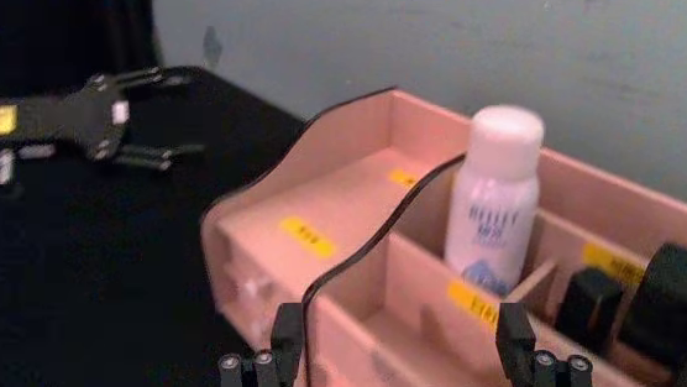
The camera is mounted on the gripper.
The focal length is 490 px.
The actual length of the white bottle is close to 97 millimeters.
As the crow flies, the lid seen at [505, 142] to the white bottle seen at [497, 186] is 23 millimeters.
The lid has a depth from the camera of 230 millimeters.
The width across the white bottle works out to 43 millimeters.
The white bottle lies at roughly 240 millimeters from the camera.
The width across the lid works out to 34 millimeters.
